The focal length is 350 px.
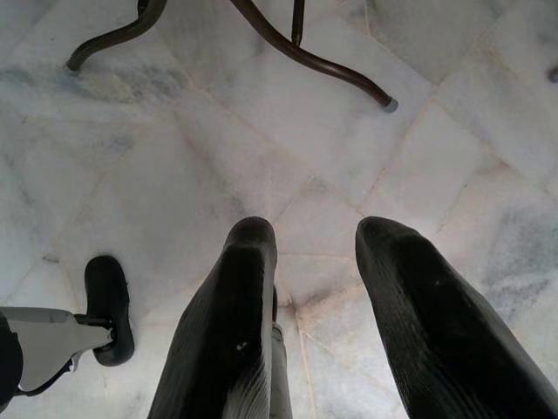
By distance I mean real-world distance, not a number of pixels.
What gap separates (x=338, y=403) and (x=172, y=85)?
68.8 cm

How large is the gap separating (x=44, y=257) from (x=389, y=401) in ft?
2.31

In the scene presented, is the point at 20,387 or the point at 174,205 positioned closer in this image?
the point at 20,387

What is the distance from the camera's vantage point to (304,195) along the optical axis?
0.68 m

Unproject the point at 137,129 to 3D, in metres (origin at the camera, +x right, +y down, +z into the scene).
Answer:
(-0.281, -0.151, 0.695)

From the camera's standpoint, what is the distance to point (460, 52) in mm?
717

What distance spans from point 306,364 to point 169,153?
479 millimetres

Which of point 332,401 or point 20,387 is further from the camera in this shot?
point 332,401

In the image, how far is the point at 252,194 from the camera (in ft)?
2.24

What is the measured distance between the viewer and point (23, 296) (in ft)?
2.18

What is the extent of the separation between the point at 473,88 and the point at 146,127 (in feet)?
2.18

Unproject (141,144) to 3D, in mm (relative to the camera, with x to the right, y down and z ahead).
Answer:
(-271, -121, 692)

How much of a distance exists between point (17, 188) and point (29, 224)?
0.07 m

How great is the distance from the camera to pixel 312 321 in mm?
657

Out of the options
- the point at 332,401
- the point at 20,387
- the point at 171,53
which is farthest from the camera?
the point at 171,53

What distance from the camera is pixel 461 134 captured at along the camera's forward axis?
2.285 ft

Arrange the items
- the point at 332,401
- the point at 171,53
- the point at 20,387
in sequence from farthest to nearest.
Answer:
the point at 171,53 → the point at 332,401 → the point at 20,387

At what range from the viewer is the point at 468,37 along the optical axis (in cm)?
72.1

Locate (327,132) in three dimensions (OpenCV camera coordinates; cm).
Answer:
(9.6, -14.5, 69.4)

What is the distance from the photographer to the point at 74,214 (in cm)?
67.8

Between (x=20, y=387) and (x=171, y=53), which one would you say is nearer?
(x=20, y=387)

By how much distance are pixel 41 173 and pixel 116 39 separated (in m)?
0.31

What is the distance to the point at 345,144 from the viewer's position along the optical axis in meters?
0.69
